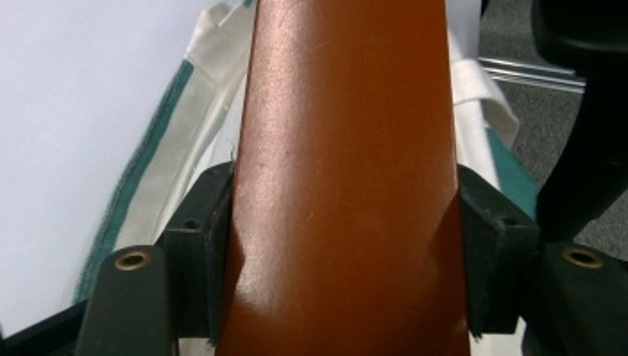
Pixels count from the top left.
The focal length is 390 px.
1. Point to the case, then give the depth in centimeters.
column 342, row 131, 8.9 cm
